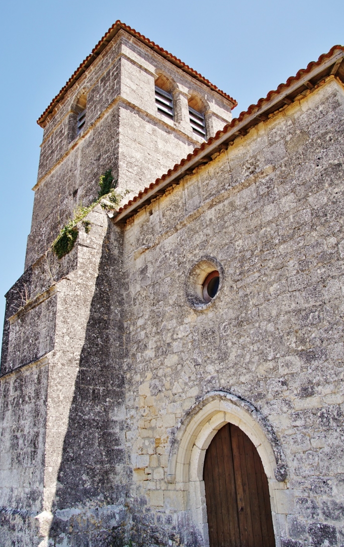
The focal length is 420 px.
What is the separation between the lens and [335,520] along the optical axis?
3.59 meters

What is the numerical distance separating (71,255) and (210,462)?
366cm

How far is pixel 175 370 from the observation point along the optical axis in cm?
554

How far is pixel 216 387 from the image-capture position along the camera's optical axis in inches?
194

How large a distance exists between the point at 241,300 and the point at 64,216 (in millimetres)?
5907

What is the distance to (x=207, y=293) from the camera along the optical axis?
5.73m

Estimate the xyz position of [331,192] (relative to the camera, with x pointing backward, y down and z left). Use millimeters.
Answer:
(-4341, -841, -1642)

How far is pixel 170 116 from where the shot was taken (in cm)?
1028

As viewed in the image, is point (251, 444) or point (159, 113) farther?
point (159, 113)

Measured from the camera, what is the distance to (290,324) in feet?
14.2

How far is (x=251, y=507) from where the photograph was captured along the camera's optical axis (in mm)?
4574

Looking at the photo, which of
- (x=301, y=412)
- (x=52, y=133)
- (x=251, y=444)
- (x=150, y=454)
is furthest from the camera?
(x=52, y=133)

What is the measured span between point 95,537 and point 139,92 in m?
8.50

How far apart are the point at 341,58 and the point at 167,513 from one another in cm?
557

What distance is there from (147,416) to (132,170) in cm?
470

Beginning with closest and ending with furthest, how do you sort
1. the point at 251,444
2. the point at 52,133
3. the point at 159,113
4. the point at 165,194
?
the point at 251,444
the point at 165,194
the point at 159,113
the point at 52,133

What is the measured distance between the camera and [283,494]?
4005mm

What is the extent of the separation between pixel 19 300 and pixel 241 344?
5.38 meters

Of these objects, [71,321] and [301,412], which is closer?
[301,412]

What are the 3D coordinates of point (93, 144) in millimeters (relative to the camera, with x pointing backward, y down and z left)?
(-9264, -2846, 1730)

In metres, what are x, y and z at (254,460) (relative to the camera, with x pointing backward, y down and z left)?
(-4.67, 2.09, -0.92)

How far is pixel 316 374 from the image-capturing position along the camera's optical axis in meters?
3.99
